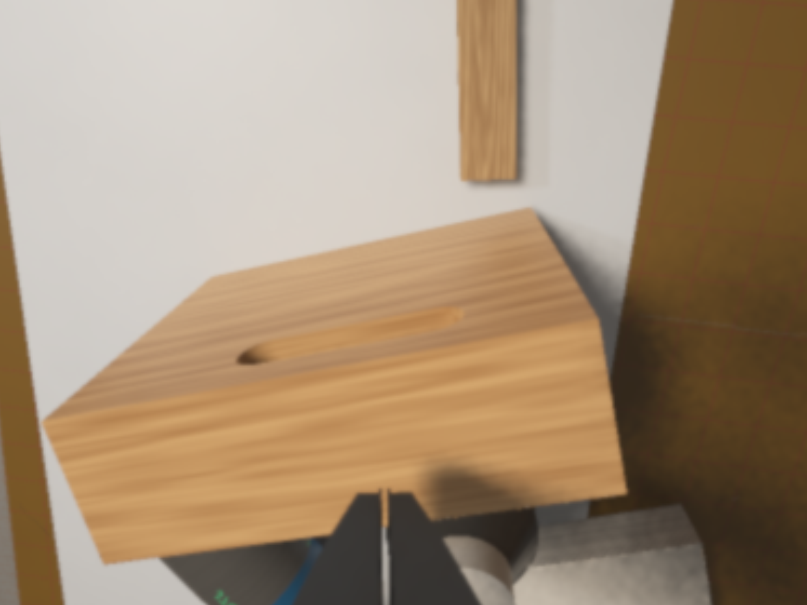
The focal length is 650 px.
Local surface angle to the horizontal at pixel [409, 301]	90°
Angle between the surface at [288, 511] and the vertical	90°
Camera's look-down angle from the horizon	70°
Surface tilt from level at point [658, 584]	0°
